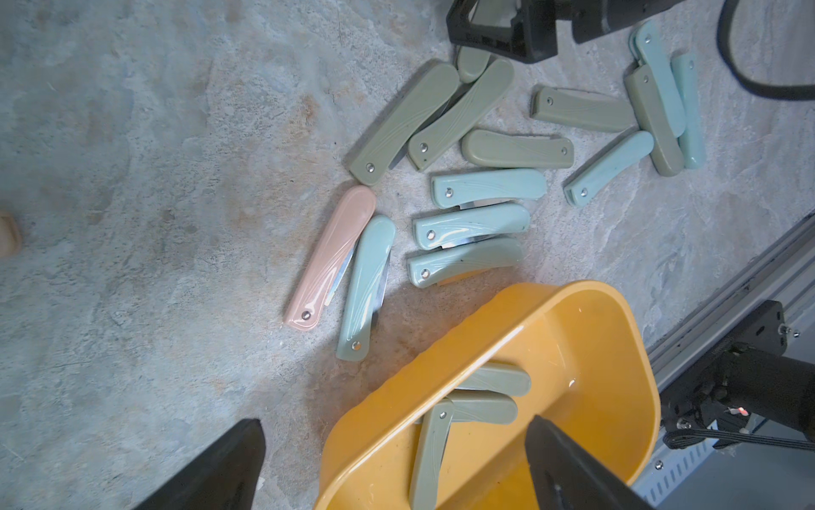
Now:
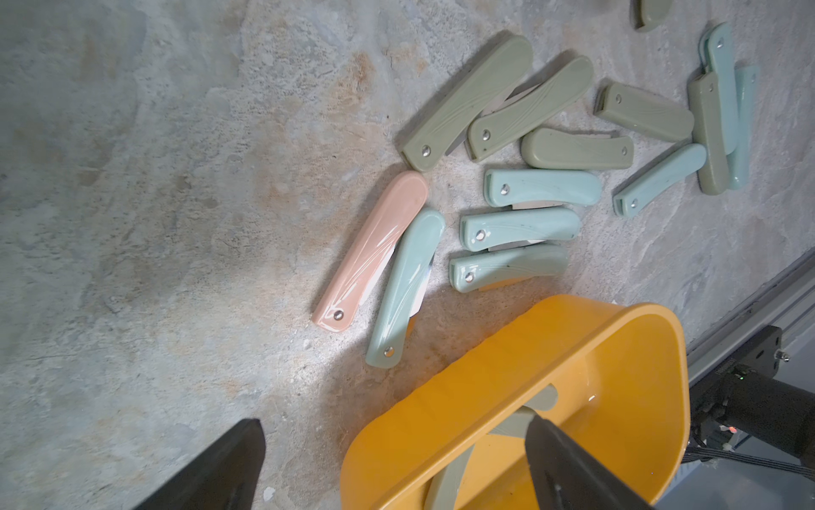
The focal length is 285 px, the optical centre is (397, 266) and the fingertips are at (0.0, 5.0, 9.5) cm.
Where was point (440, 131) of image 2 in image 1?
[382, 149]
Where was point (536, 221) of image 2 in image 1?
[484, 217]
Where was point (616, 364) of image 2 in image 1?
[584, 345]
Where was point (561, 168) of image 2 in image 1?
[503, 166]
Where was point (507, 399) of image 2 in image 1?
[448, 375]
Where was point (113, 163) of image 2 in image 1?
[113, 205]
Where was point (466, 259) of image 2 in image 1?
[421, 258]
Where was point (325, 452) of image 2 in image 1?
[308, 443]
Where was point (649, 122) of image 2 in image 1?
[586, 118]
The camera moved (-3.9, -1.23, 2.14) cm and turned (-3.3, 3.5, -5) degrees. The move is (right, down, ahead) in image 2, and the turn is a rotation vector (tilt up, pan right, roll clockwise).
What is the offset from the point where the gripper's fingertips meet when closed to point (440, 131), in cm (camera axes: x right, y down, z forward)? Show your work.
In image 1: (382, 149)
Lens distortion: small
With the camera's turn undone = (382, 149) rotated by (3.3, -3.5, 5) degrees = (375, 127)
Parallax in x = 375 - 440 = -65 px
Pixels from centre = 375 - 397 = -22 px
Depth = (focal length * move right - pixels from centre * move ahead) / parallax = (285 * (-3.9) - (-22) * 2.14) / (-65) = (-1111.5 - (-47.08)) / (-65) = -1064.42 / (-65) = 16.4 cm
Right of the camera: about 2.5 cm
Down from the camera: about -7.2 cm
Offset = (right, down, depth) - fingertips = (2.5, -7.2, 16.4) - (0.0, 5.0, 9.5) = (2.5, -12.2, 6.9) cm
Would closing now pinch that exact spot? no
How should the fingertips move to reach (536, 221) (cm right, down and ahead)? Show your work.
In image 1: (484, 217)
Lens distortion: small
With the camera's turn undone = (484, 217) rotated by (3.3, -3.5, 5) degrees = (471, 208)
Parallax in x = 471 - 536 = -65 px
Pixels from centre = 471 - 397 = 74 px
Depth = (focal length * move right - pixels from centre * move ahead) / parallax = (285 * (-3.9) - 74 * 2.14) / (-65) = (-1111.5 - 158.36) / (-65) = -1269.86 / (-65) = 19.5 cm
Right of the camera: about 9.5 cm
Down from the camera: about -2.9 cm
Offset = (right, down, depth) - fingertips = (9.5, -2.9, 19.5) - (0.0, 5.0, 9.5) = (9.5, -7.9, 10.0) cm
Would closing now pinch that exact spot? no
